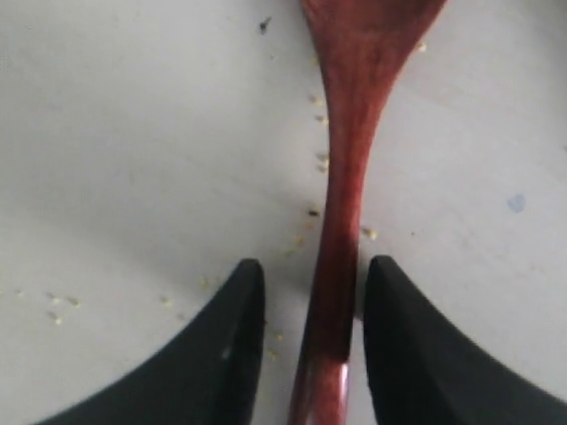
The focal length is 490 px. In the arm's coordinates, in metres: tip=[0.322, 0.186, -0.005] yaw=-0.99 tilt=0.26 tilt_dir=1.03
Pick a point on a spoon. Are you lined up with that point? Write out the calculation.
Spoon: pixel (354, 143)
Where the gripper would land: (315, 294)
Offset right in the picture ~ 0.008 m
Offset up in the picture ~ 0.038 m
Picture right, in the arm's axes = (cos(yaw), sin(yaw)) = (cos(-0.99), sin(-0.99)) = (0.549, -0.836)
Picture up, in the arm's axes = (-sin(yaw), cos(yaw)) = (0.836, 0.549)
Move = offset right * picture right + offset up * picture up = 0.008 * (0.549, -0.836) + 0.038 * (0.836, 0.549) = (0.036, 0.014) m
Goal = tip + move = (0.322, 0.186) + (0.036, 0.014) = (0.358, 0.200) m
Length of the move = sqrt(0.036**2 + 0.014**2) = 0.039 m
Lined up (within 0.02 m)? 0.039 >= 0.02, so no
